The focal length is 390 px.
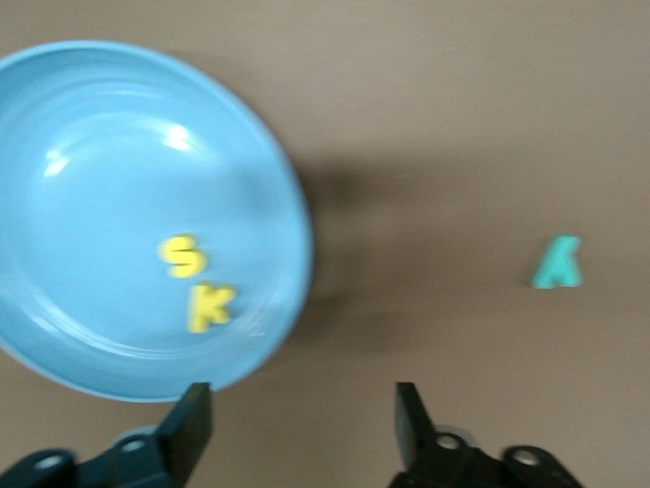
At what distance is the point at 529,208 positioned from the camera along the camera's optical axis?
0.225 meters

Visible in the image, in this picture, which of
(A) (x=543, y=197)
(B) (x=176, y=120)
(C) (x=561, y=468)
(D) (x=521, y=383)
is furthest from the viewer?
(D) (x=521, y=383)

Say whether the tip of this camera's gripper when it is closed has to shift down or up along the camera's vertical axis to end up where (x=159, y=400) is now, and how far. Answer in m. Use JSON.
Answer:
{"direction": "down", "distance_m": 0.030}

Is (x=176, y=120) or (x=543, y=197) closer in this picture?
(x=176, y=120)

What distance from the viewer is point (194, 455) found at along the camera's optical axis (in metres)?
0.139

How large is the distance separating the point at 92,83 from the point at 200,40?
5.8 cm

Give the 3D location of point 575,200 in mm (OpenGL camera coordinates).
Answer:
(142, 27, -224)

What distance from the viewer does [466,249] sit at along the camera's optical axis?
0.232m

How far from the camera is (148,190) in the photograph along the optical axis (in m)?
0.216

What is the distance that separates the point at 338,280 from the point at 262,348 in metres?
0.060

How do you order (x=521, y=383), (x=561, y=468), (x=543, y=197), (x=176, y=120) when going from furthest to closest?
(x=521, y=383)
(x=543, y=197)
(x=176, y=120)
(x=561, y=468)

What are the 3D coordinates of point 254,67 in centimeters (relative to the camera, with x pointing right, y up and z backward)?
(-3.8, 9.3, -20.2)

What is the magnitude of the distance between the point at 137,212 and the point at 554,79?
0.773 ft

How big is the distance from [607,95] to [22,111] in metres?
0.303

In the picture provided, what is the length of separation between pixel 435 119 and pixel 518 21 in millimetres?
60

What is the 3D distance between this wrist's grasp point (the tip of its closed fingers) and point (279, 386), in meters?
0.105

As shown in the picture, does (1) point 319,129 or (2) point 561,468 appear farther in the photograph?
(1) point 319,129

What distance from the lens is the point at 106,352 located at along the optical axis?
24.2 cm

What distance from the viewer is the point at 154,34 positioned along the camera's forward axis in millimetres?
197

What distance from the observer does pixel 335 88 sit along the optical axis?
20.5 centimetres

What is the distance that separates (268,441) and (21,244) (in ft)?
0.653

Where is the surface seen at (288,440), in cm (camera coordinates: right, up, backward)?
(-2.8, -13.5, -27.6)

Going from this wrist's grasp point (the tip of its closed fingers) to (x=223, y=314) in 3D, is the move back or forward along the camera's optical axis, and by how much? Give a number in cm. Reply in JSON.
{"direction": "forward", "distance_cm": 7.1}

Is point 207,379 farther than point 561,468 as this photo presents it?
Yes

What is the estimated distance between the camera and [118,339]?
24.2 centimetres

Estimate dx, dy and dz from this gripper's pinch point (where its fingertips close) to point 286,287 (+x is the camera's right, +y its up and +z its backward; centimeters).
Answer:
(-1.3, 4.1, -5.8)

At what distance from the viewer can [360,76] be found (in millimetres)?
203
